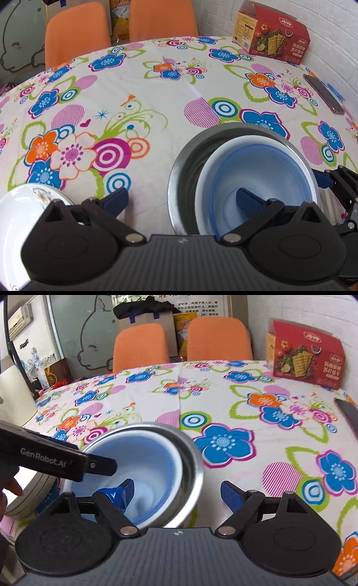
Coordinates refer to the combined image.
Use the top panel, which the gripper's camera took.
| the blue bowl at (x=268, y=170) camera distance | 5.8 in |
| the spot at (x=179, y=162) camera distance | 5.3 in |
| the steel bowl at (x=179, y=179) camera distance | 5.0 in |
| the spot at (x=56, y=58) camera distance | 22.2 in |
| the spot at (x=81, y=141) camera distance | 7.5 in |
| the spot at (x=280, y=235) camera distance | 2.2 in |
